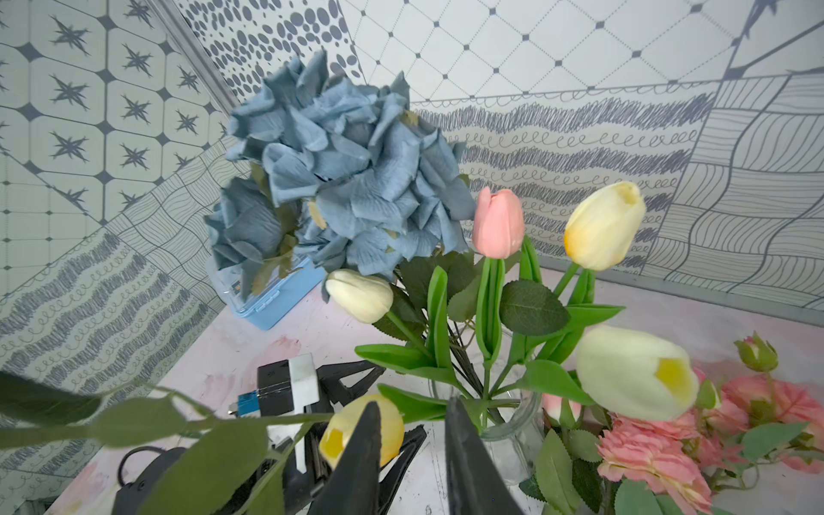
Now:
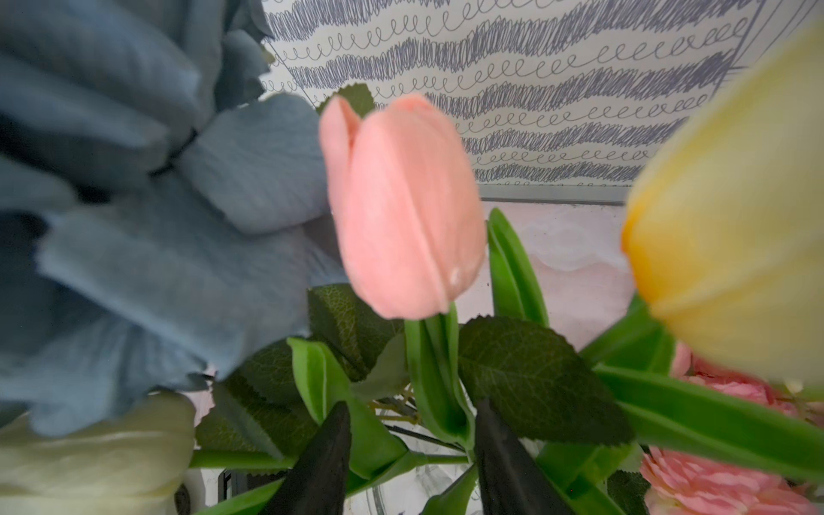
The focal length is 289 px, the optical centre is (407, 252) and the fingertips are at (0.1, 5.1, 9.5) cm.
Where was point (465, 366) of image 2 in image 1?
[501, 305]
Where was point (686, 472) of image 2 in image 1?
[621, 436]
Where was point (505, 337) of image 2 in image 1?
[522, 289]
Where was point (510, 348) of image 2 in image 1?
[524, 294]
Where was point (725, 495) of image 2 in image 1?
[640, 446]
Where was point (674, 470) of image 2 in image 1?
[615, 436]
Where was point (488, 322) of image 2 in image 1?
[515, 283]
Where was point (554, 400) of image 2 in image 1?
[540, 316]
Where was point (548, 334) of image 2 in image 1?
[541, 286]
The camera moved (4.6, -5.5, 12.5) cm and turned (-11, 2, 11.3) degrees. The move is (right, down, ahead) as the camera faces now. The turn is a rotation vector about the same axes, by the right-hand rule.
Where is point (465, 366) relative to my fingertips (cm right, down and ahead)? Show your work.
Same point in image 1: (501, 305)
Lens distortion: small
Corrected for the turn = (501, 305) rotated by (11, -2, -11.3) degrees = (492, 231)
Disparity in y = 231 − 366 = -135 px
Pixels from centre = 231 − 252 = -21 px
Depth = (focal length × move down − pixels from centre × move ahead) ÷ disparity = (289 × (-5.5) − (-21) × 12.5) ÷ (-135) = (-1589.5 − (-262.5)) ÷ (-135) = -1327 ÷ (-135) = 9.8 cm
Right of the camera ≈ 2.0 cm
Down from the camera ≈ 3.6 cm
From the fingertips = (right, down, depth) − fingertips = (2.0, 3.6, 9.8) − (0.1, 5.1, 9.5) = (1.9, -1.5, 0.3) cm
Is that point where the fingertips would close? maybe
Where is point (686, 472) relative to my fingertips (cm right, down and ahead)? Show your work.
Same point in image 1: (621, 436)
Lens distortion: small
Corrected for the turn = (621, 436) rotated by (11, -2, -11.3) degrees = (613, 325)
Disparity in y = 325 − 472 = -147 px
Pixels from centre = 325 − 252 = 73 px
Depth = (focal length × move down − pixels from centre × move ahead) ÷ disparity = (289 × (-5.5) − 73 × 12.5) ÷ (-147) = (-1589.5 − 912.5) ÷ (-147) = -2502 ÷ (-147) = 17.0 cm
Right of the camera ≈ 16.5 cm
Down from the camera ≈ 12.1 cm
From the fingertips = (right, down, depth) − fingertips = (16.5, 12.1, 17.0) − (0.1, 5.1, 9.5) = (16.4, 7.0, 7.5) cm
Is that point where the fingertips would close? no
